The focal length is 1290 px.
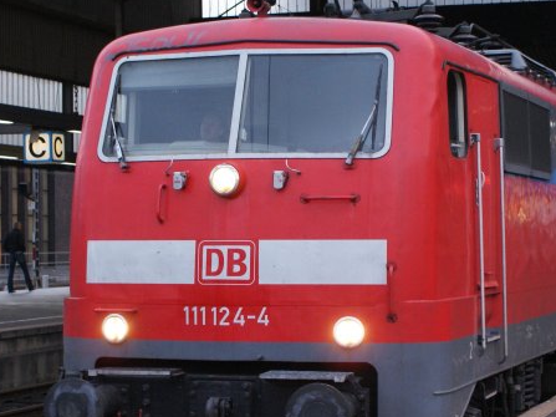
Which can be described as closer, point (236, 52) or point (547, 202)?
point (236, 52)

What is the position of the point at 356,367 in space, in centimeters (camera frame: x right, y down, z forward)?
(47, 96, 771)

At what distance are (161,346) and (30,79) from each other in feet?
104

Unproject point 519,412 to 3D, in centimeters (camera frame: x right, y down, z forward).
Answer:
(195, 165, 1031)

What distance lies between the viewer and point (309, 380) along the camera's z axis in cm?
746

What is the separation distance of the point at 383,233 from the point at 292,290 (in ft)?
2.14

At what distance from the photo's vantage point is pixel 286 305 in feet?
25.4

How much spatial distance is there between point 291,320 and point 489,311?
5.47 ft

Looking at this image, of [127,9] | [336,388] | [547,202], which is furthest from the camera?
[127,9]

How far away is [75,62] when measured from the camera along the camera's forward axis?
106ft

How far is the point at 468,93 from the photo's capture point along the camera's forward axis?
8.47 meters

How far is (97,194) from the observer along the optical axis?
8380 millimetres

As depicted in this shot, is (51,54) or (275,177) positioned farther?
(51,54)

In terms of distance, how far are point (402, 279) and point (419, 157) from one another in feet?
2.45

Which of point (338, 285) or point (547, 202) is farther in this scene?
point (547, 202)

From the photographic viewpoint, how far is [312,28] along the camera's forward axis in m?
8.18

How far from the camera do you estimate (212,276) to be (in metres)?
7.94

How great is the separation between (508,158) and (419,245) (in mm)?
1964

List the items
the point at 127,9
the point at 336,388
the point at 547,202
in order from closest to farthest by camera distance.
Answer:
the point at 336,388
the point at 547,202
the point at 127,9

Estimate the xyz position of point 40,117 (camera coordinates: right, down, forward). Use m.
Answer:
(-4.26, -1.63, 23.35)

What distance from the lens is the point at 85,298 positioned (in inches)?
330

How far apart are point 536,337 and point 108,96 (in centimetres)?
395

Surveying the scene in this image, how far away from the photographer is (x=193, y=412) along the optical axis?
7.75 metres
